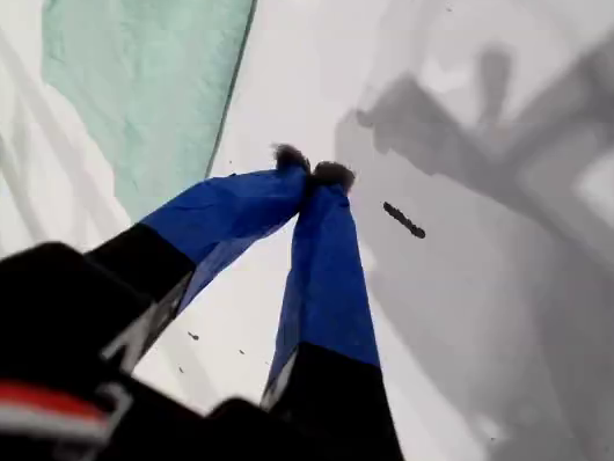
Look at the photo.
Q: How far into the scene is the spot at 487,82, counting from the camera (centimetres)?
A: 14.5 cm
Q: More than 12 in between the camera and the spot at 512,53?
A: no
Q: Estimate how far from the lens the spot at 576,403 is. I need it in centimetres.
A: 14.4 cm
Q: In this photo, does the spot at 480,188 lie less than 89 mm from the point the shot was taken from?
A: no
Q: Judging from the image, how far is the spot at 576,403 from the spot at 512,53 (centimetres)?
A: 8.8 cm
